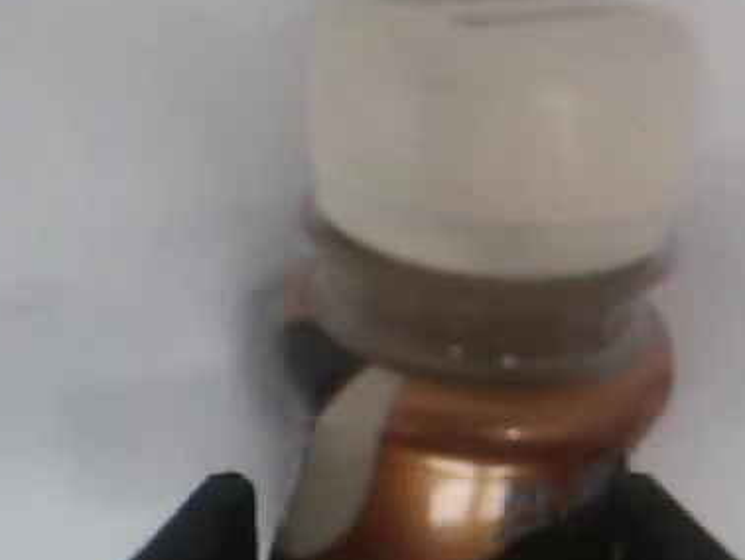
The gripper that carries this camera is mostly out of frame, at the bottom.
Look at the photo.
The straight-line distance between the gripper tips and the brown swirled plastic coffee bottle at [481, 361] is 1.5 in.
